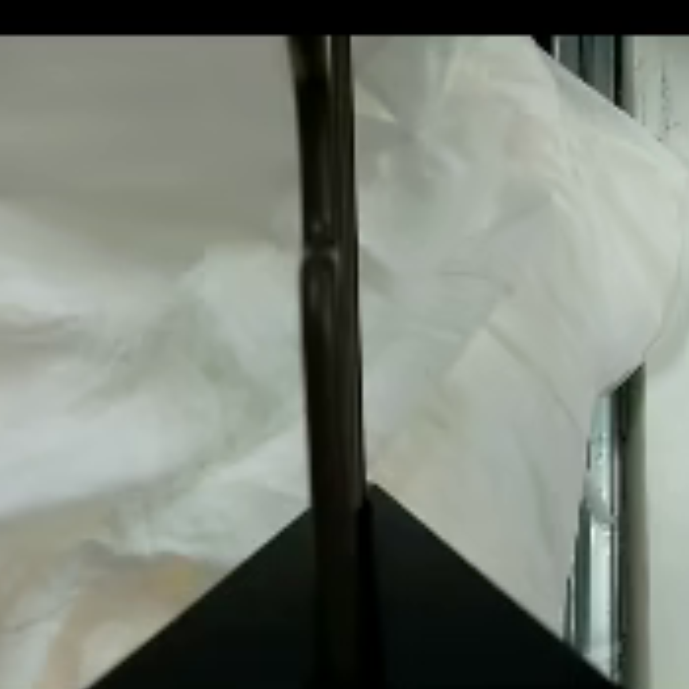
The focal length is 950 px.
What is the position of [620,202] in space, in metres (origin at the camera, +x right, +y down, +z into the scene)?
(0.119, -0.061, 0.413)

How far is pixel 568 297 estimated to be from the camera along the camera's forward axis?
1.237 ft

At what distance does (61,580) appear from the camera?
0.892 ft

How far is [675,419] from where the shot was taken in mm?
386

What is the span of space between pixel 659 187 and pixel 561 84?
0.215 feet

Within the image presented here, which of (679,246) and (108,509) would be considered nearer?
(108,509)

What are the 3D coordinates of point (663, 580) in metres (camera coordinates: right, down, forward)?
(0.118, 0.087, 0.348)

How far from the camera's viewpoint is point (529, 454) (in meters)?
0.336

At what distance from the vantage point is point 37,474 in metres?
0.290

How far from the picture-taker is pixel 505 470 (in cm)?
33.0

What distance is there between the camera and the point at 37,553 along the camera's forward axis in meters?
0.278

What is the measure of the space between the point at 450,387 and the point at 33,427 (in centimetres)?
14.3

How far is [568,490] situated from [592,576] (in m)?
0.035

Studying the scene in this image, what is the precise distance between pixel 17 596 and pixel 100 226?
14.1 cm

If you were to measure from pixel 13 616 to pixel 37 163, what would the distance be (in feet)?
0.561

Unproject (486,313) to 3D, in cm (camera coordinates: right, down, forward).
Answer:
(5.4, -1.2, 36.1)

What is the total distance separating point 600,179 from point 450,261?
9.1 centimetres

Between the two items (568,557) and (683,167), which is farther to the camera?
(683,167)

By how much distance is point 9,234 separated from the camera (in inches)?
13.29

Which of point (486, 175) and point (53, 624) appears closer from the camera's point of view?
point (53, 624)

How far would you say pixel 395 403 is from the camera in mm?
329
